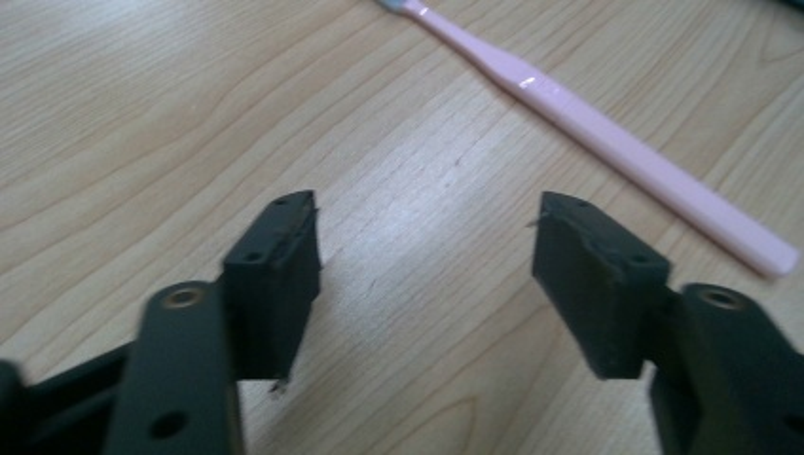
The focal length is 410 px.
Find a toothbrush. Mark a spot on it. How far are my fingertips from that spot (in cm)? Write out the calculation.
Where the fingertips would meet: at (438, 235), depth ≈ 11.2 cm
Toothbrush: at (674, 186), depth ≈ 14.0 cm
Ahead = object depth − fingertip depth = 14.0 − 11.2 = 2.8 cm
Right of the fingertips ≈ 8.3 cm
Down from the fingertips ≈ -1.6 cm
Straight-line distance = √(ahead² + right² + down²) = √(2.8² + 8.3² + (-1.6)²) = 8.9 cm
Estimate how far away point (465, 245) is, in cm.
12.9
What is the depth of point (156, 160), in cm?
13.3
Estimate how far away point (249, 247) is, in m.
0.076
